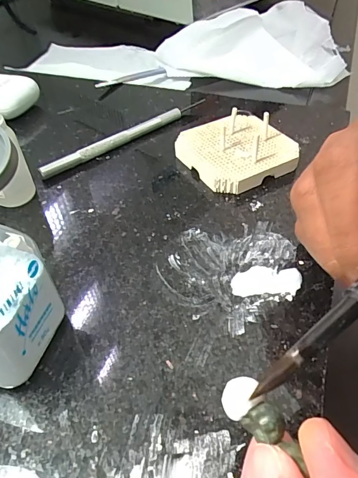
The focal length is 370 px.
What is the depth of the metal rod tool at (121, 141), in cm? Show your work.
Opposite edges: (40, 175), (203, 102)
Physical span parallel to the image plane ≈ 12.6 cm
Span in pixels = √((203 - 40)² + (175 - 102)²) = 179 px
Distance from the camera = focal length × physical span / span in pixels = 370 × 12.6 / 179 = 26.0 cm
